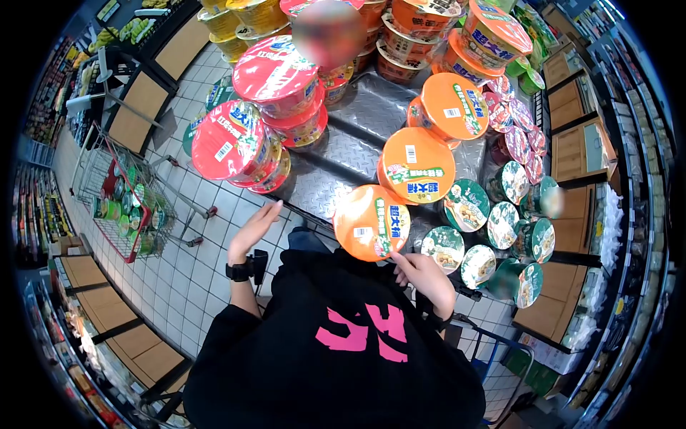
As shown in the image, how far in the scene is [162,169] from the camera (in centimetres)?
135.6

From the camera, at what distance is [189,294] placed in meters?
1.41

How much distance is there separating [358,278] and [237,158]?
0.29 meters

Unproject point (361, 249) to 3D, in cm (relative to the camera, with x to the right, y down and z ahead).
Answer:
(2.6, 7.4, 41.8)

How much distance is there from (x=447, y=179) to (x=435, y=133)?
96 millimetres

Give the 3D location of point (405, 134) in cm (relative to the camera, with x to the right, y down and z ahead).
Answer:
(10.8, -14.5, 39.1)

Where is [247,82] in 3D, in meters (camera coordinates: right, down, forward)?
(-0.159, -0.204, 0.279)

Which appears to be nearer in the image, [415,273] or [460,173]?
[415,273]

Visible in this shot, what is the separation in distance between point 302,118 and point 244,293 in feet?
1.16

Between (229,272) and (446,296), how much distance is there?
37.7 centimetres

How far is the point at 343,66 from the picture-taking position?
0.42m

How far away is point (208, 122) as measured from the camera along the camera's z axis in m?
0.32

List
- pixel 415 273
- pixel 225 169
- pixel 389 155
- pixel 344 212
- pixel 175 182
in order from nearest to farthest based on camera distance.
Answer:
pixel 225 169, pixel 415 273, pixel 389 155, pixel 344 212, pixel 175 182

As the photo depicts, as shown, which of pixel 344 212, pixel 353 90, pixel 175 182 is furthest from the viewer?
pixel 175 182

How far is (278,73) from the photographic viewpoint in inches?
11.03

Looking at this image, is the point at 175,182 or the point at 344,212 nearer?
the point at 344,212

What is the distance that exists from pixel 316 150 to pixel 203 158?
0.34 m

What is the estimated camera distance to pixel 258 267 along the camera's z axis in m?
0.40

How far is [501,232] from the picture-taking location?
50.3 centimetres

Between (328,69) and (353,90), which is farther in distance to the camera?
(353,90)

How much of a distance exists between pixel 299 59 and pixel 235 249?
343 mm

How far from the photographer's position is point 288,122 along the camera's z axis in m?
0.38

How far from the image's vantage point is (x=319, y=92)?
394mm
